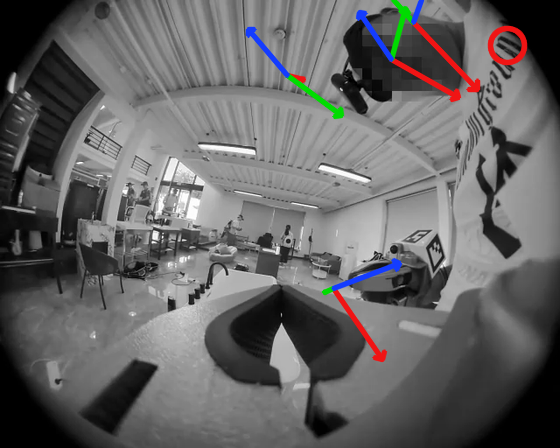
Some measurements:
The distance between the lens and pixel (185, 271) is 2.4 metres.
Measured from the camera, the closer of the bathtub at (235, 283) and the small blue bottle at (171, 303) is the small blue bottle.
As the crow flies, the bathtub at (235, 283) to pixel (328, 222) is 5.0 metres.
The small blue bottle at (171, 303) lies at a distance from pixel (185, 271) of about 2.5 metres.
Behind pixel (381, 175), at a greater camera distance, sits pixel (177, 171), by 2.7 metres.
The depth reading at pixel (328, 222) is 5.7 metres.
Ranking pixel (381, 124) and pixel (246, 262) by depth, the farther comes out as pixel (246, 262).
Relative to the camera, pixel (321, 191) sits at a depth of 4.6 metres.
